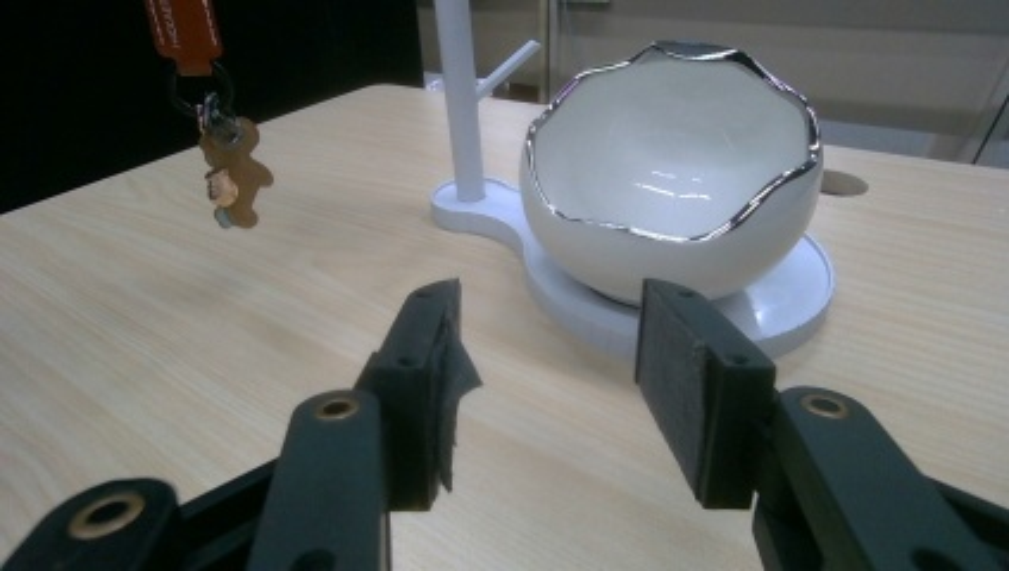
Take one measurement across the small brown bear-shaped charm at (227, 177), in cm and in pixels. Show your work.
Real span ≈ 2.8 cm
Edge pixels: (207, 184), (263, 166)
Apparent span = sqrt((263 - 207)^2 + (184 - 166)^2) = 59 px
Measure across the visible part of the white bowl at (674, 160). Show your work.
Real span ≈ 12.1 cm
Edge pixels: (522, 173), (819, 173)
Apparent span = 819 - 522 = 297 px
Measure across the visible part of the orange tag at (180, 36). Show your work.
Real span ≈ 2.4 cm
Edge pixels: (156, 42), (214, 30)
Apparent span = sqrt((214 - 156)^2 + (42 - 30)^2) = 59 px
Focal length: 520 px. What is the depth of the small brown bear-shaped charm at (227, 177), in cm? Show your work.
Distance = focal length * real span / apparent span = 520 * 2.8 / 59 = 24.7 cm
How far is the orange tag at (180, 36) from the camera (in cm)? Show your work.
Distance = focal length * real span / apparent span = 520 * 2.4 / 59 = 21.2 cm
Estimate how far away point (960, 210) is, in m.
0.351
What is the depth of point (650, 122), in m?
0.279
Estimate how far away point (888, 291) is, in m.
0.281
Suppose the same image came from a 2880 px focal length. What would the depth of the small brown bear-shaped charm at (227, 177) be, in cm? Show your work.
Distance = focal length * real span / apparent span = 2880 * 2.8 / 59 = 136.7 cm
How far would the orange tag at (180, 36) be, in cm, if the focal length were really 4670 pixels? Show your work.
Distance = focal length * real span / apparent span = 4670 * 2.4 / 59 = 190.0 cm
